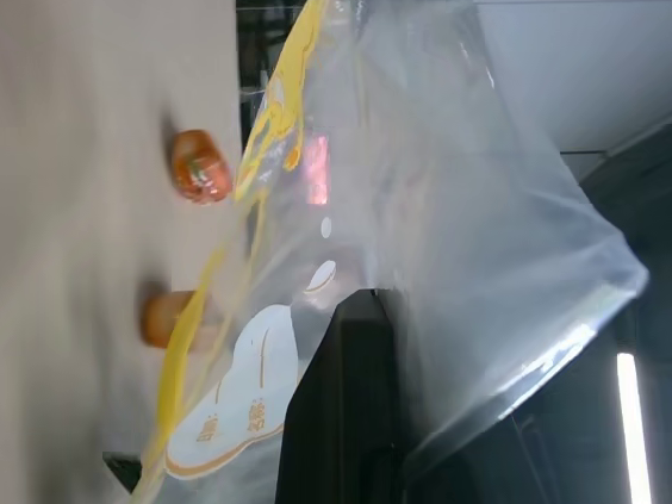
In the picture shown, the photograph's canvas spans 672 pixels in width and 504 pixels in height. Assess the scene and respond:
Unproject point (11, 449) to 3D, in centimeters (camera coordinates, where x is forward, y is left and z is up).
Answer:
(14.9, 10.6, -6.5)

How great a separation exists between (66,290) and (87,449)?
0.069m

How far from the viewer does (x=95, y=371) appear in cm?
20.9

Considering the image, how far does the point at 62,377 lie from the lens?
182 mm

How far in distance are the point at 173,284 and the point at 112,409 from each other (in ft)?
0.404

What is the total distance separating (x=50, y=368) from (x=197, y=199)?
21.9 centimetres

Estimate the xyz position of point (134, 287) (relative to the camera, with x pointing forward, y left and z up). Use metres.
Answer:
(0.260, 0.113, -0.020)

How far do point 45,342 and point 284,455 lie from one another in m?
0.148

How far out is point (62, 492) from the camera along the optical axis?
0.175m

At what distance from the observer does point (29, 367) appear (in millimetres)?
161

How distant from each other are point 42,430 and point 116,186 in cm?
12.8

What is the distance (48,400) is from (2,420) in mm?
25

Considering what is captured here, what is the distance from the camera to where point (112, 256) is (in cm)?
23.5

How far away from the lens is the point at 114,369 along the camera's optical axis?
0.227 metres

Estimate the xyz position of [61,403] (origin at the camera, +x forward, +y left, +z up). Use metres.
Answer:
(0.179, 0.107, -0.059)

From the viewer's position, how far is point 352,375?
0.215ft

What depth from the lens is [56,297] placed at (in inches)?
7.20

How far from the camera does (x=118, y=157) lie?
251 millimetres
